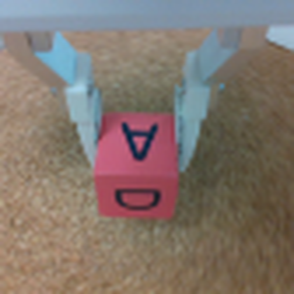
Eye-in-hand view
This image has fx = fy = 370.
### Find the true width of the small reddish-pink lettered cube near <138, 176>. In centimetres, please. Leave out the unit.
3.5

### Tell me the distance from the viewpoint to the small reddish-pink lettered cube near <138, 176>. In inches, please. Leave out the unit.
6.3

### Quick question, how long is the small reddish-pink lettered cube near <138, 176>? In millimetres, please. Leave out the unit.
51

